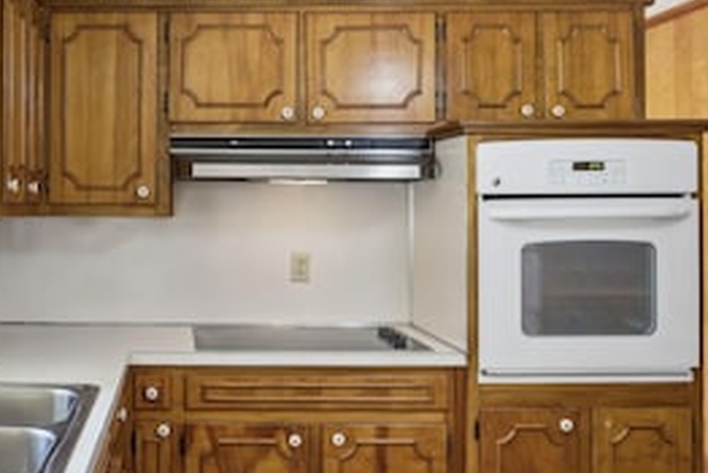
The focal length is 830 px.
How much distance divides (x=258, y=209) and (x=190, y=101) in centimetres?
55

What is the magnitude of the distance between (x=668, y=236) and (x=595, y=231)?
22cm

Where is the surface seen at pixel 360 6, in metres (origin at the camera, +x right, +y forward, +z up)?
(0.01, 3.03, 0.82)

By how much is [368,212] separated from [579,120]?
0.82 m

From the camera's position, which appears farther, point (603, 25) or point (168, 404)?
point (603, 25)

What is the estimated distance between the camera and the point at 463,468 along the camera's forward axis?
2800mm

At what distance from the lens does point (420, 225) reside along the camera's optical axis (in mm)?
3268

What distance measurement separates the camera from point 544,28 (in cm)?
316

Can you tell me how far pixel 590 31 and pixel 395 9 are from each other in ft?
2.24

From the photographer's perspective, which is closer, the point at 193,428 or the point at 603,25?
the point at 193,428

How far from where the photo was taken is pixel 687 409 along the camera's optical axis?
292 centimetres

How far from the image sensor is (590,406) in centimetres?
285

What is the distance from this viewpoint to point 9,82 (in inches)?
88.9

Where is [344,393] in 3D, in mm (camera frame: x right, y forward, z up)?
(-45, 2721, -498)

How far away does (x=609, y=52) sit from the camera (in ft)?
10.5

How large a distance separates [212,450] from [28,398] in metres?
0.81

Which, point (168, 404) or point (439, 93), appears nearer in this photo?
point (168, 404)

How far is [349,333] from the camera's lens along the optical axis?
3.26 metres

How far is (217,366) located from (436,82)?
4.20 feet

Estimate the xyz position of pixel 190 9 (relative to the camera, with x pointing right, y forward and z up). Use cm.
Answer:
(-58, 291, 82)

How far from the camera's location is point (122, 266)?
125 inches
